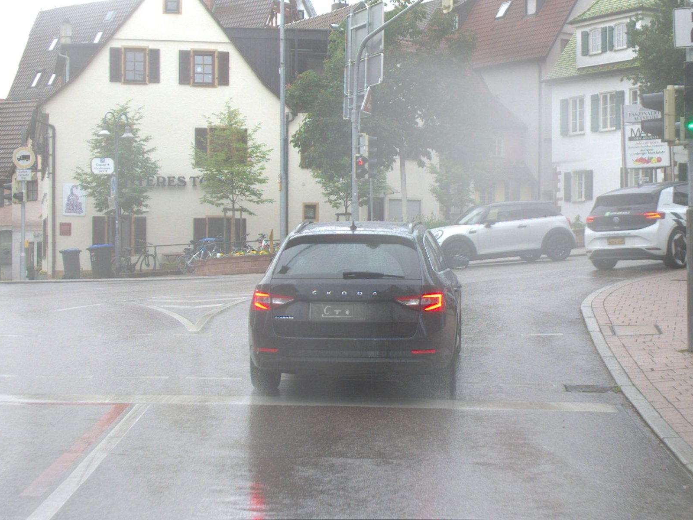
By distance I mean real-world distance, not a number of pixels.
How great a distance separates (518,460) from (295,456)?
2.39 metres

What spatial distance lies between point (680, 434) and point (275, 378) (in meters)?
3.15

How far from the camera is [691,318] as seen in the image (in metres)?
18.7

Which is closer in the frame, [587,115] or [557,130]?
[587,115]

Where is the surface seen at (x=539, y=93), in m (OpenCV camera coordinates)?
(9.96, -8.55, 76.78)

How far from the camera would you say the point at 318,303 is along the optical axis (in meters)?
11.7

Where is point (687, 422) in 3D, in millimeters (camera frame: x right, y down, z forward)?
(2640, 1246, 11476)

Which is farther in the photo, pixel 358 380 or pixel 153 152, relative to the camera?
pixel 153 152

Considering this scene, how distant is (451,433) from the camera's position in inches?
437

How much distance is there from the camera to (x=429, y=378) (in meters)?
11.7

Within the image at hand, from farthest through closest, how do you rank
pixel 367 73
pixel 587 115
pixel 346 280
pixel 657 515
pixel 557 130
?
pixel 557 130, pixel 587 115, pixel 367 73, pixel 346 280, pixel 657 515

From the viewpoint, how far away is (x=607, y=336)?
17547 millimetres

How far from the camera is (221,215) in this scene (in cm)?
5470

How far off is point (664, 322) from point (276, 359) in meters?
7.99

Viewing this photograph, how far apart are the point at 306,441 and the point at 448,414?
4.04ft

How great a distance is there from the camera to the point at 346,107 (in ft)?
133

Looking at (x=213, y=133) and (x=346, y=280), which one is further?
(x=213, y=133)

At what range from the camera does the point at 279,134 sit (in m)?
55.1

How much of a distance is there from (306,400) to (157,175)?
4022 centimetres

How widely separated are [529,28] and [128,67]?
3092cm

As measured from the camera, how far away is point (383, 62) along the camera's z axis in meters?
35.9

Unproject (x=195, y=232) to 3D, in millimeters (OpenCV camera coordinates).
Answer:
(-5568, -1020, 54540)

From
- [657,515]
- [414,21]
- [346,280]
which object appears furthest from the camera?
[414,21]
